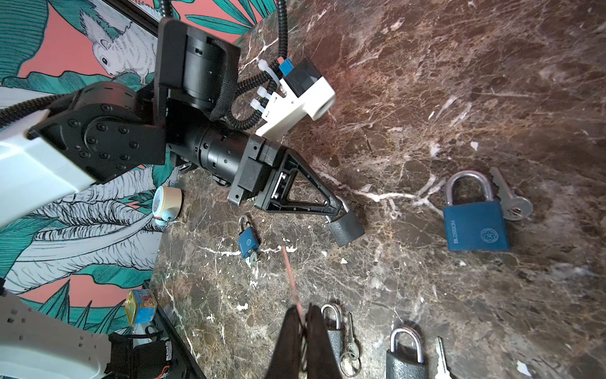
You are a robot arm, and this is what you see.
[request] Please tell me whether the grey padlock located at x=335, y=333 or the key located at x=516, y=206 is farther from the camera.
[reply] Probably the grey padlock.
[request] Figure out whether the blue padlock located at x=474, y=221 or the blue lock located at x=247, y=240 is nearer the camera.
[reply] Looks like the blue padlock.
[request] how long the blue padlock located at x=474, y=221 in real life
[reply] It's about 6.1 cm long.
